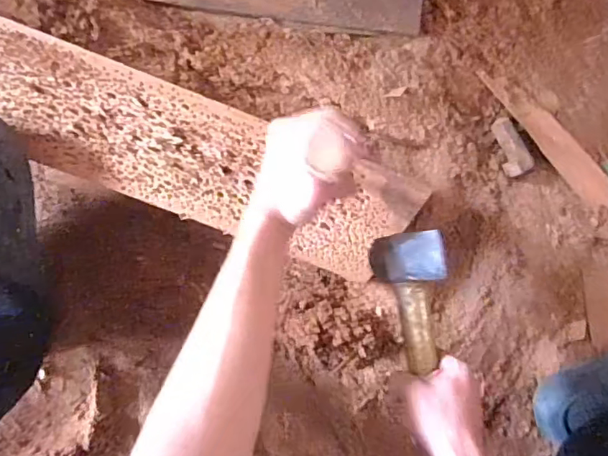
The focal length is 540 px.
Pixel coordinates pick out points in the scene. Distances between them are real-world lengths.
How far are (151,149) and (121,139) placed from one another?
0.031 metres

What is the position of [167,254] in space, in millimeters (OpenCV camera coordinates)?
(-164, 32, 658)

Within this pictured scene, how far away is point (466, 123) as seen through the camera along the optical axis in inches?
25.80

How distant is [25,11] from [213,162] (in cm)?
22.6

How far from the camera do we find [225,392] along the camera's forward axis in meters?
0.353

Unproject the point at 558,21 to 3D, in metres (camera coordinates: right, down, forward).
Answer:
(0.332, -0.268, 0.700)

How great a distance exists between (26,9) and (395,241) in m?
0.414

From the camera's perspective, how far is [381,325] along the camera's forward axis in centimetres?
62.2

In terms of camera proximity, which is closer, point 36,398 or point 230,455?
point 230,455

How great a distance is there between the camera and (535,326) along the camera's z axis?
26.99 inches

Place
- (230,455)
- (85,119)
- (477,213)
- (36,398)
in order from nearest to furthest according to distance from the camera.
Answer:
(230,455)
(85,119)
(36,398)
(477,213)

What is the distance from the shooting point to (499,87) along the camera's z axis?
0.674 metres

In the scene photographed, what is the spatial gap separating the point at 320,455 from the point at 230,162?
0.359 m

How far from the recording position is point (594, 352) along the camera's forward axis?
2.246 feet

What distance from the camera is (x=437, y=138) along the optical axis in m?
0.641

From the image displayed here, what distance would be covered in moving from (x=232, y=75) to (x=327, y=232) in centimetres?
20.0

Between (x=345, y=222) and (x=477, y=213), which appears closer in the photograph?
(x=345, y=222)

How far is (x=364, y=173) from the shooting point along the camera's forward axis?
1.900ft

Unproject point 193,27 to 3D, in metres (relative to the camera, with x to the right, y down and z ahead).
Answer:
(-0.120, -0.218, 0.592)

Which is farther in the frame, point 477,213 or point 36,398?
point 477,213

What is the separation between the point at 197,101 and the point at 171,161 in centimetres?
6.7

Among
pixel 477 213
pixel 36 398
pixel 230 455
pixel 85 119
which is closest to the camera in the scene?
pixel 230 455

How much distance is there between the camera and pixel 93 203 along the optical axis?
2.035ft
